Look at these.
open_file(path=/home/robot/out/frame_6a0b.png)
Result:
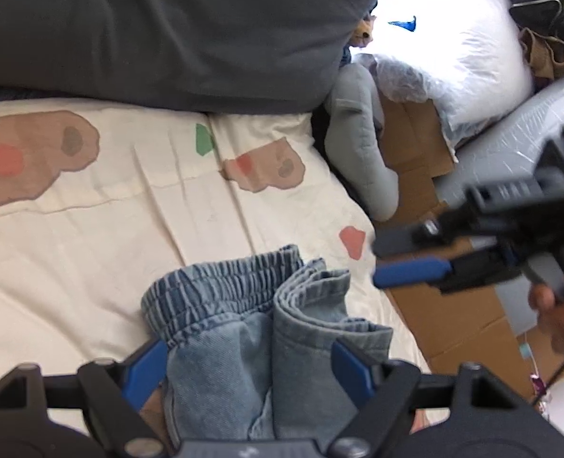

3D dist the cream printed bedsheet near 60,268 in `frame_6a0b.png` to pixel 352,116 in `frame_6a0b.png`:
0.48 meters
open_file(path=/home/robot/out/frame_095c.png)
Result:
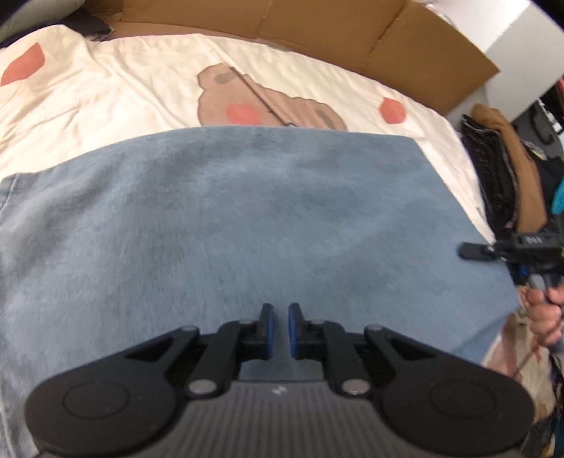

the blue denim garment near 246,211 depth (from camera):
0.18 meters
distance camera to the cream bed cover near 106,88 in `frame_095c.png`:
0.20 meters
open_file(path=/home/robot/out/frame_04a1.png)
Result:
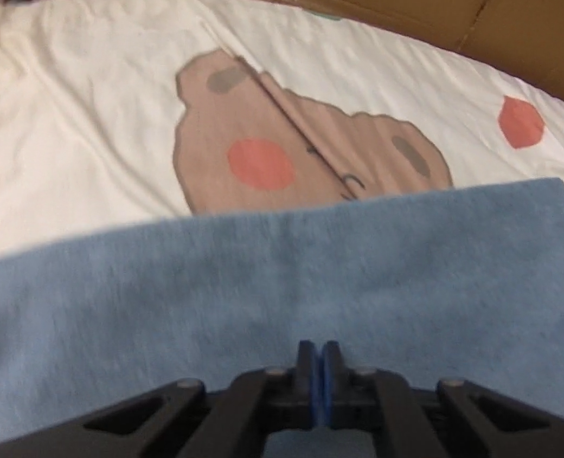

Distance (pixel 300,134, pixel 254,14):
0.14 meters
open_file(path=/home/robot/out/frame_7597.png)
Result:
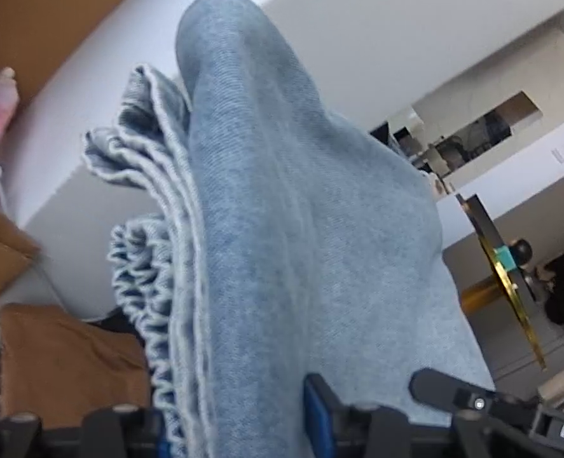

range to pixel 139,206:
0.55 meters
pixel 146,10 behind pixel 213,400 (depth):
0.47 meters
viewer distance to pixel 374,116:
0.55 meters
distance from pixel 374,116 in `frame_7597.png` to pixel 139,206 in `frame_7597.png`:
0.31 meters
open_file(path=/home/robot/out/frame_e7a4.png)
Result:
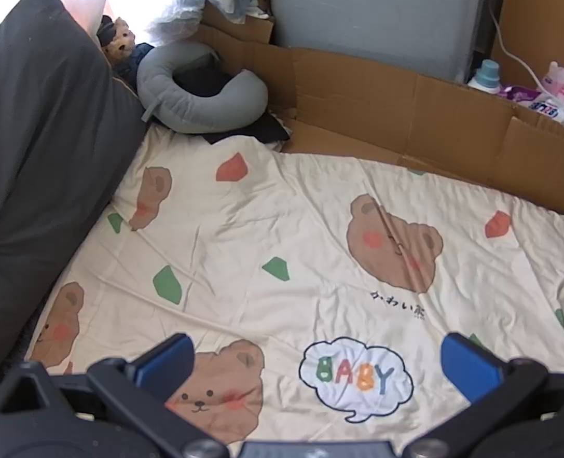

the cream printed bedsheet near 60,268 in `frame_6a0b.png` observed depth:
0.21 meters
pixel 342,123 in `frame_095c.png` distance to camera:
0.30 meters
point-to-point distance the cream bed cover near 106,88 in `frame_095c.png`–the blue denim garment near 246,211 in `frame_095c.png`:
0.22 meters
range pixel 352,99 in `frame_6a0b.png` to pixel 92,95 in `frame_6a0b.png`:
0.40 meters
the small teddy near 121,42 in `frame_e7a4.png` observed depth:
0.74 meters
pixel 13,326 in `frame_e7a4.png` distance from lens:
0.60 meters
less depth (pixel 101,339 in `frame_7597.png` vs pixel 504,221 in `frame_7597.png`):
Pixel 101,339 in `frame_7597.png`
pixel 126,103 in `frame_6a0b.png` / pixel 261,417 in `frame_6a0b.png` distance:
0.35 meters
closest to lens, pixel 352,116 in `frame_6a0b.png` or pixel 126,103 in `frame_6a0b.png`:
Pixel 126,103 in `frame_6a0b.png`
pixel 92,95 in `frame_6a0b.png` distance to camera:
0.31 meters
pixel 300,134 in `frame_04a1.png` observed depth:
0.24 meters
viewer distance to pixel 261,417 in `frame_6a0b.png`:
0.23 meters
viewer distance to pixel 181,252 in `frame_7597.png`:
0.13 meters
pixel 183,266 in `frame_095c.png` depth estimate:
0.15 meters
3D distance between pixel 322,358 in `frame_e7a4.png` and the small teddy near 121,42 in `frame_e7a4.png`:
0.78 meters
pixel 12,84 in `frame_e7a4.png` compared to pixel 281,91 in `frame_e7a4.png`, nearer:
Pixel 12,84 in `frame_e7a4.png`
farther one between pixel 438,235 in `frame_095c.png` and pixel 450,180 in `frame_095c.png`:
Pixel 450,180 in `frame_095c.png`
